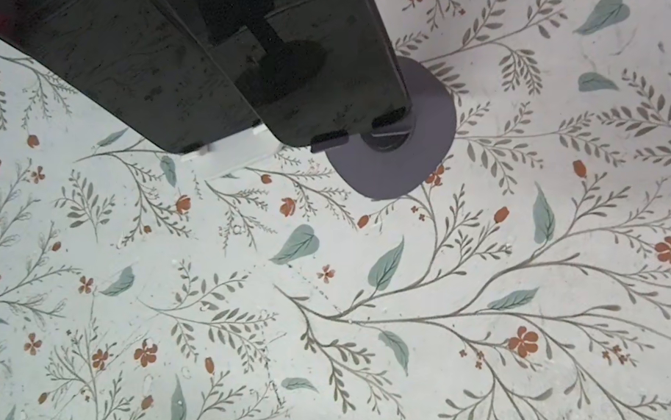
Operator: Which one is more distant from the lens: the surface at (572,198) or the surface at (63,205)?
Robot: The surface at (63,205).
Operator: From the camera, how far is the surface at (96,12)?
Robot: 262 mm.
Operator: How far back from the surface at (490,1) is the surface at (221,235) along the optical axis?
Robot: 46 mm.
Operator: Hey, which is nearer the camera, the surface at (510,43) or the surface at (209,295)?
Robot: The surface at (510,43).
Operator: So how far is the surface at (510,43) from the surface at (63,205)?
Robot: 329 mm.
